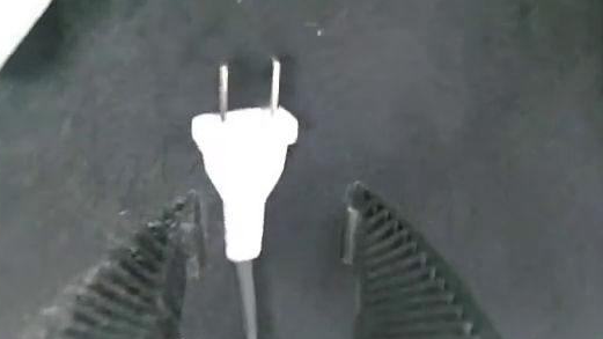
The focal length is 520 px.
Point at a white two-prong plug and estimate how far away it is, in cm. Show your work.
Pixel: (243, 144)
Edges: (206, 171), (287, 147)
Size in pixels = √((287 − 206)² + (171 − 147)²) = 84 px
Actual size ≈ 2.1 cm
Depth = focal length × actual size / size in pixels = 520 × 2.1 / 84 = 13.0 cm
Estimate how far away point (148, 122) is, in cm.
12.9
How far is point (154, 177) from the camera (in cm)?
13.5
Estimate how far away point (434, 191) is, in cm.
14.9
